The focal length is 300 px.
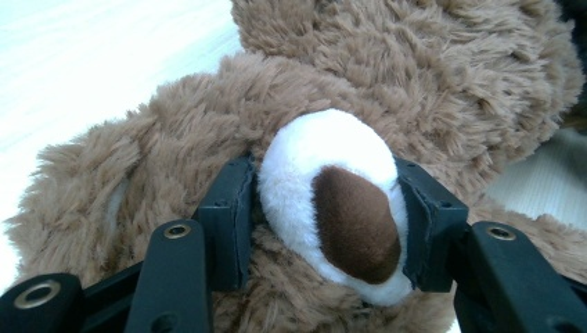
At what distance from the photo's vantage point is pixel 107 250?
0.095 metres

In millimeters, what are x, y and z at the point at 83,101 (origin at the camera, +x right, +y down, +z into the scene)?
(-135, -41, 191)

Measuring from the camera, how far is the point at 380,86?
146 mm

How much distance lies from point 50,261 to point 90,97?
0.128 m

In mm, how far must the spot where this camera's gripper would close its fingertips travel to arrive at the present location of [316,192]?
23

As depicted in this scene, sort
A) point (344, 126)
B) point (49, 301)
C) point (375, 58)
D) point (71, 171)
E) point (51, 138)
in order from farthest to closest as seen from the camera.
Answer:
1. point (51, 138)
2. point (375, 58)
3. point (71, 171)
4. point (344, 126)
5. point (49, 301)

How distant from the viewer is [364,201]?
8.7 cm

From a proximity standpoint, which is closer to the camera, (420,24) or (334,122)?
(334,122)

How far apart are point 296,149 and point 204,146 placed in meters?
0.041

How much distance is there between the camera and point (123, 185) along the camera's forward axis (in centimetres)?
12.4

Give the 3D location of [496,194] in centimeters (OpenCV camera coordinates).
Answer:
(14.0, 1.9, 20.6)

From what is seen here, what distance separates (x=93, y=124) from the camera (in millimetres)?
185

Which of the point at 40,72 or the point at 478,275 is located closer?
the point at 478,275

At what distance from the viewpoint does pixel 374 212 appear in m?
0.086

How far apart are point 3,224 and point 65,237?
70 mm

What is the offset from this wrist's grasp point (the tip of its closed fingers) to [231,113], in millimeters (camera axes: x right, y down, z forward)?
(-34, -29, 7)

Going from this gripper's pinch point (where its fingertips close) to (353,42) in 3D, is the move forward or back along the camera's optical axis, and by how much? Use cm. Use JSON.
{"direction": "forward", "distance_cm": 2.9}

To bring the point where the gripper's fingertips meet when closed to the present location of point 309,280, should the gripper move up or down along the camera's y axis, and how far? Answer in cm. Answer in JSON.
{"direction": "down", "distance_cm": 2.7}

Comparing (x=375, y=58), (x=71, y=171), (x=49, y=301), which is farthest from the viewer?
(x=375, y=58)

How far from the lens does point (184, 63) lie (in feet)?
0.717

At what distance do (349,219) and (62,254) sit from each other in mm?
99

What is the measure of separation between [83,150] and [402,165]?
4.89 inches

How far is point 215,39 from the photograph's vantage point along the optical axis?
9.22 inches

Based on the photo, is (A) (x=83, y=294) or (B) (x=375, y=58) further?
(B) (x=375, y=58)

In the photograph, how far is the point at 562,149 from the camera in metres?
0.235

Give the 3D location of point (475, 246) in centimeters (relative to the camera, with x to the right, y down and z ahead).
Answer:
(4.1, 1.8, 6.8)

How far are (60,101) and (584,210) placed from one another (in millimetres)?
361
